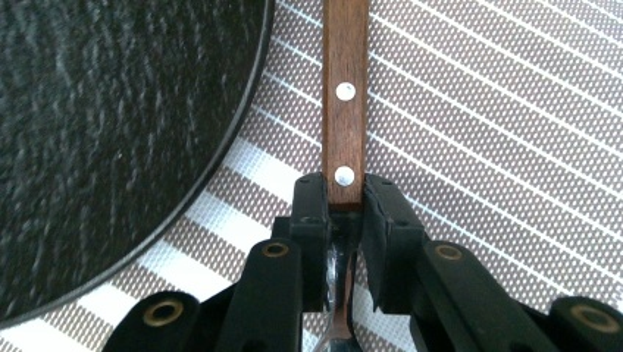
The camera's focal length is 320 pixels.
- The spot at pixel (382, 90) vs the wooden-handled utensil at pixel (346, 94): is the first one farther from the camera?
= Yes.
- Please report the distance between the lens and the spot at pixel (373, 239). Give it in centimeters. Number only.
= 8.0
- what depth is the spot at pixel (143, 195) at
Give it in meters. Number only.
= 0.098
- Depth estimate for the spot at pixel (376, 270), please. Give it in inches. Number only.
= 3.0
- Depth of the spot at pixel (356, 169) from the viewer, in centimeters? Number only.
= 9.2
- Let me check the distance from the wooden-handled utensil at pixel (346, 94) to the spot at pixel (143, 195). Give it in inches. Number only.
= 2.7
